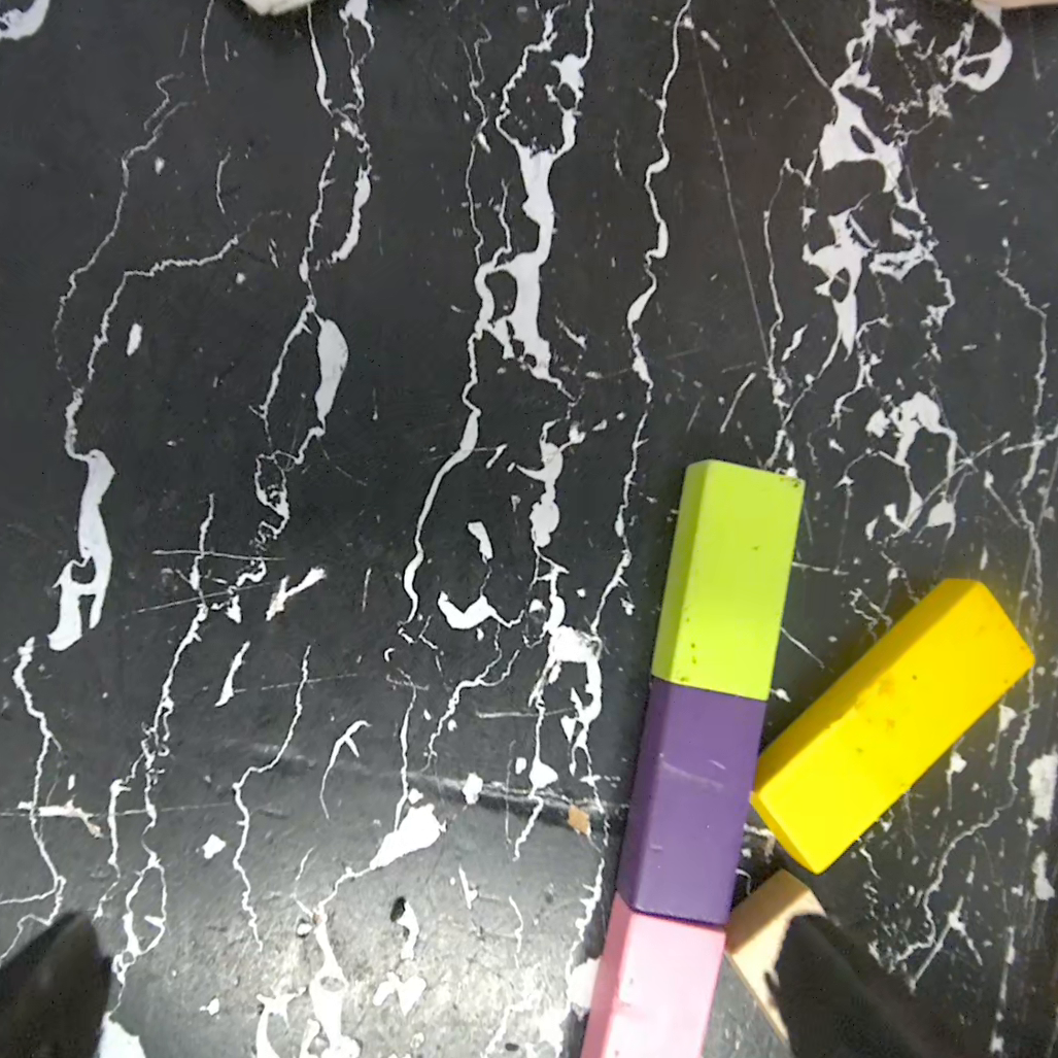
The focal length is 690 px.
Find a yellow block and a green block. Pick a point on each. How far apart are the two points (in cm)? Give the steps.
Yellow block: at (852, 754), depth ≈ 20.0 cm
Green block: at (742, 506), depth ≈ 19.6 cm
Difference across the image ≈ 7.5 cm
Depth difference = 20.0 - 19.6 = 0.4 cm
Distance = sqrt(difference across the image^2 + depth difference^2) = sqrt(7.5^2 + 0.4^2) = 7.5 cm
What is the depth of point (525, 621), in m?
0.20
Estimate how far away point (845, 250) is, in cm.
21.5
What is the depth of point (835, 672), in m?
0.21
